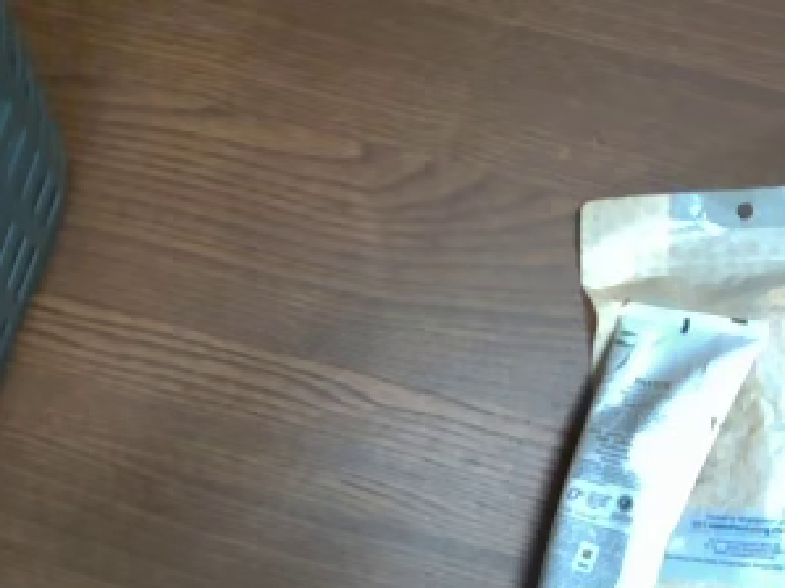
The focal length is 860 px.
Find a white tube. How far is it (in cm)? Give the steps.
Position in the image: (683, 353)
Edges: (563, 495), (668, 537)
Span in the image = √((668 − 563)² + (537 − 495)²) = 113 px
Physical span ≈ 5.0 cm
Depth = focal length × physical span ÷ span in the image = 860 × 5.0 ÷ 113 = 38.1 cm
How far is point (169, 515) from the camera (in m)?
0.431
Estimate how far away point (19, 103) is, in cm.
33.0
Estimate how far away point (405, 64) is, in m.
0.470
